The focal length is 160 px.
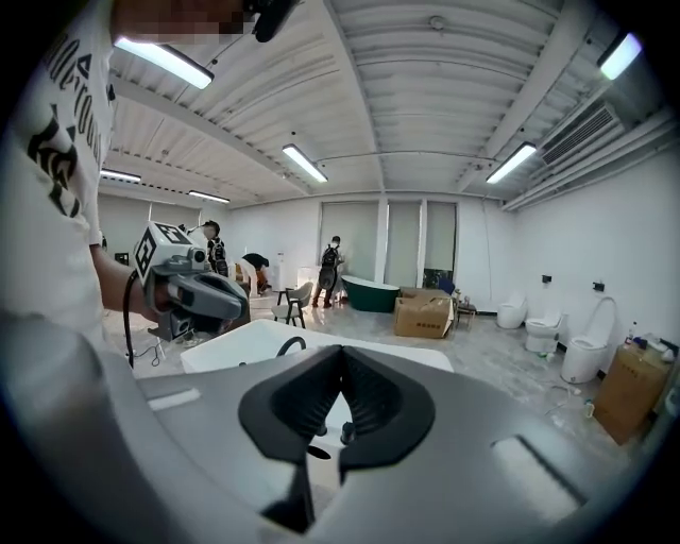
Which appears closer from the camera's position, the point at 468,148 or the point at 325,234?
the point at 468,148

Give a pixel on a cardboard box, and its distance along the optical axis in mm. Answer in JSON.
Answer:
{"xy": [422, 312], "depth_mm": 2105}

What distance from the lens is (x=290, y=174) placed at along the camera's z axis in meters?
3.185

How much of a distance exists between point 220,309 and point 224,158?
3731mm

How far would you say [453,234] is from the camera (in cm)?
331.3

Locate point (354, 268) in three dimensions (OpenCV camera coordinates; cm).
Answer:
(34.6, -3.3, 410.0)

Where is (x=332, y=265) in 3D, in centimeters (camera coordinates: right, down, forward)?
(-18.9, -9.6, 342.8)

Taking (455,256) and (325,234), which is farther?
(325,234)

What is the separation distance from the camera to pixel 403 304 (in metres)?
2.345

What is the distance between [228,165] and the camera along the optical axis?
8.514ft

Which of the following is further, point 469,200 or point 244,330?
point 469,200

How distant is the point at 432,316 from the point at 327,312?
1967 mm

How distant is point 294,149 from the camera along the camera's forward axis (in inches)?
72.27

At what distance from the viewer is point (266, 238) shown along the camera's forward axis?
4.816 m

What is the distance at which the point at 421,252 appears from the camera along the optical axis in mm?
3470

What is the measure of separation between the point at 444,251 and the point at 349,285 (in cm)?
241.0

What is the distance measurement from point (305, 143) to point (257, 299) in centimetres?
346.0

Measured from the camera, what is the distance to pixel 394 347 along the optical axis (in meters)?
1.001
